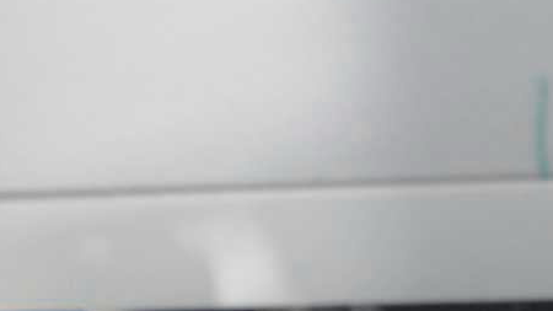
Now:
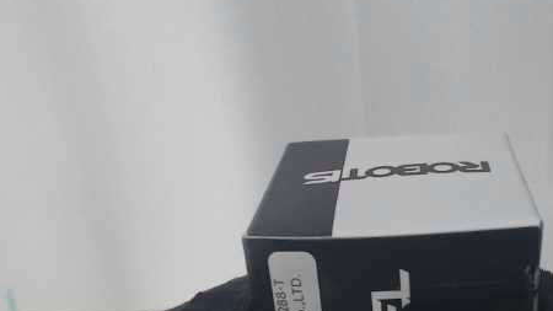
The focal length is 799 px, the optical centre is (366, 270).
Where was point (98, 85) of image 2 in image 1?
out of view
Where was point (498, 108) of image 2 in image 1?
out of view
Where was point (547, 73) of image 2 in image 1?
out of view
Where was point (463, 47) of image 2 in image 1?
out of view
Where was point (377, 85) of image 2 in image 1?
out of view
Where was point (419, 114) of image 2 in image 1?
out of view
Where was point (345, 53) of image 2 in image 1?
out of view
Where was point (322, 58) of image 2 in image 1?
out of view
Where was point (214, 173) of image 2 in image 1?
out of view
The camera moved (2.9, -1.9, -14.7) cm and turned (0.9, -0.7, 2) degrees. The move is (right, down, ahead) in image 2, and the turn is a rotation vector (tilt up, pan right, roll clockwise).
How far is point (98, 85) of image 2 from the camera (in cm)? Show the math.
Match in image 1: out of view, so can't triangulate
Estimated depth ~ 21.4 cm
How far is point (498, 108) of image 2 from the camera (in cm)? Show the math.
Match in image 1: out of view, so can't triangulate
Estimated depth ~ 21.1 cm
